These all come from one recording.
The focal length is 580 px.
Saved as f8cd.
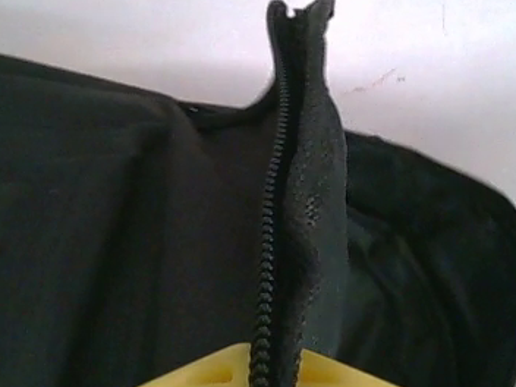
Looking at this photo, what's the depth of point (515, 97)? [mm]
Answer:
510
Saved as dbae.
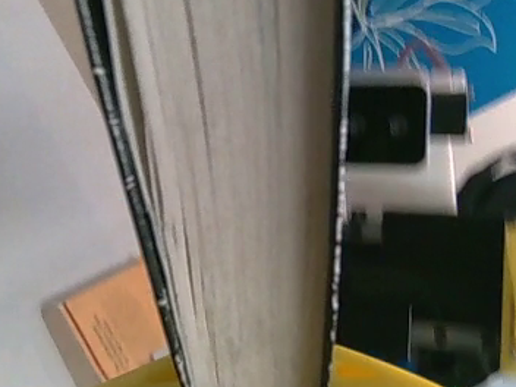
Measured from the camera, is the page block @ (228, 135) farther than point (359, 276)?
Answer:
no
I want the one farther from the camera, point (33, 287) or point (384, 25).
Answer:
point (384, 25)
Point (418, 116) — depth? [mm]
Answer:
247
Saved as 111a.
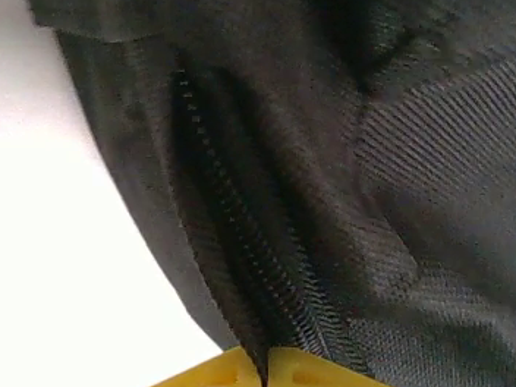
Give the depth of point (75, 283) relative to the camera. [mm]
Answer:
185
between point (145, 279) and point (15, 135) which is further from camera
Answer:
point (145, 279)
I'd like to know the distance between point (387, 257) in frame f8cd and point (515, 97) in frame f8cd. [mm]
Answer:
195
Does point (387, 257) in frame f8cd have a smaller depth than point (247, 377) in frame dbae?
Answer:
no
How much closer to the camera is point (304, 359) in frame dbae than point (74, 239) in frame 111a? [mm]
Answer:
119
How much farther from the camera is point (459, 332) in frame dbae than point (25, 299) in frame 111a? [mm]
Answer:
72
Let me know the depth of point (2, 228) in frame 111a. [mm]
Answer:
171
